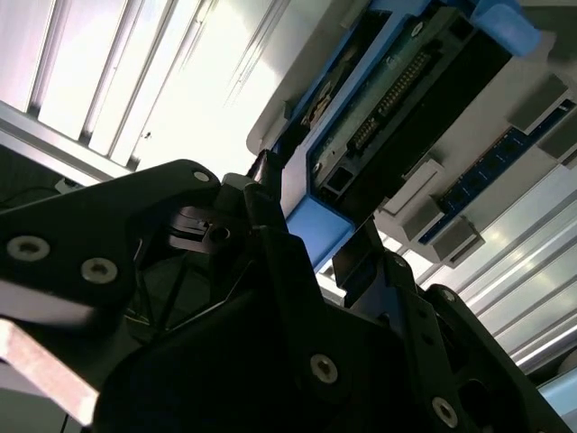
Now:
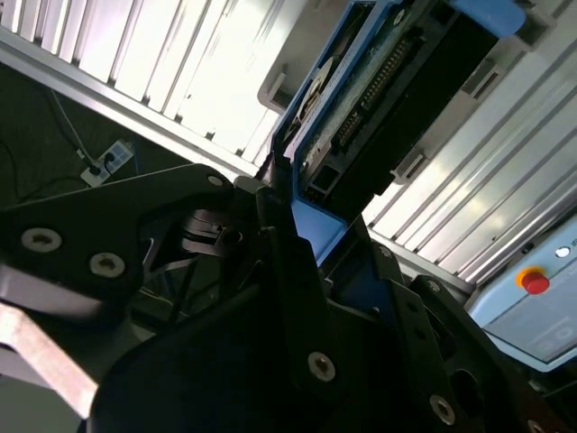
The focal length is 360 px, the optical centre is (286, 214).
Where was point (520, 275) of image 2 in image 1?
out of view
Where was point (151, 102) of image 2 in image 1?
[94, 142]
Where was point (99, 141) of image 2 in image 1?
hidden
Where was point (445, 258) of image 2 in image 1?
hidden
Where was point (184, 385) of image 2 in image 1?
on the gripper
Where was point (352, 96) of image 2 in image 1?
moved
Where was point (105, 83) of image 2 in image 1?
[24, 114]
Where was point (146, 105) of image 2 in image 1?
[86, 145]
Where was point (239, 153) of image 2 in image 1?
hidden
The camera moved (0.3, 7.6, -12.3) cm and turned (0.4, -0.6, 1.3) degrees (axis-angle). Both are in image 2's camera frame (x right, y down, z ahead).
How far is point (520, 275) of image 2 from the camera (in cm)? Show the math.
In image 1: out of view, so can't triangulate
Depth: about 47.0 cm
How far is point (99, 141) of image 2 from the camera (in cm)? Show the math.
In image 1: hidden, so can't triangulate
Depth: about 128.4 cm
